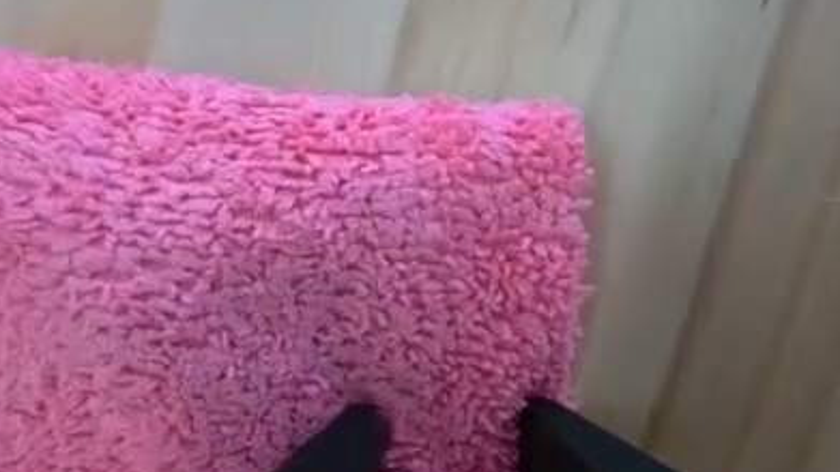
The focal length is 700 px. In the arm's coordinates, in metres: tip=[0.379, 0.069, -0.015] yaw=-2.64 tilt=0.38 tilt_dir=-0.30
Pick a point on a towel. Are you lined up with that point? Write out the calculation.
Towel: pixel (74, 271)
Spot straight below the gripper: (448, 432)
Offset right in the picture ≈ -0.054 m
Offset up in the picture ≈ 0.026 m
Picture right, in the arm's axes = (cos(yaw), sin(yaw)) = (cos(-2.64), sin(-2.64)) = (-0.877, -0.481)
Picture up, in the arm's axes = (-sin(yaw), cos(yaw)) = (0.481, -0.877)
Move = offset right × picture right + offset up × picture up = -0.054 × (-0.877, -0.481) + 0.026 × (0.481, -0.877) = (0.060, 0.003) m
Goal = tip + move = (0.379, 0.069) + (0.060, 0.003) = (0.439, 0.072) m
Length of the move = √(0.060² + 0.003²) = 0.060 m
Lined up (within 0.02 m)? 0.060 ≥ 0.02, so no
